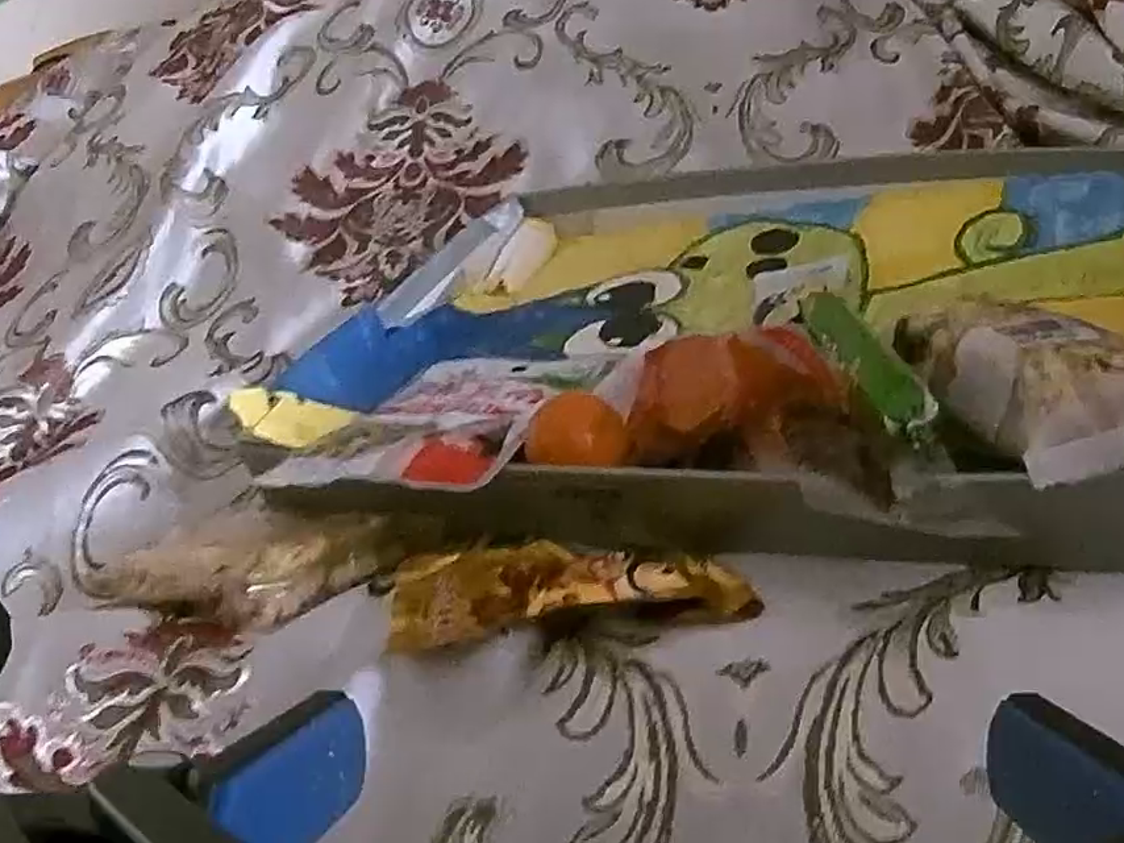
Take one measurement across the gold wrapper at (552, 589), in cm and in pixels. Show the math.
Actual size ≈ 10.3 cm
Endpoints: (389, 608), (729, 569)
Size in pixels = √((729 - 389)² + (608 - 569)²) = 342 px
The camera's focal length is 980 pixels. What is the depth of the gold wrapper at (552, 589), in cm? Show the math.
Distance from the camera = focal length × actual size / size in pixels = 980 × 10.3 / 342 = 29.5 cm
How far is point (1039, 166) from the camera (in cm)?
43.3
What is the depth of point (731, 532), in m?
0.29
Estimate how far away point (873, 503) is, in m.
0.24
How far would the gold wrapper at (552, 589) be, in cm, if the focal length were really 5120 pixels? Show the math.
Distance from the camera = focal length × actual size / size in pixels = 5120 × 10.3 / 342 = 154.2 cm
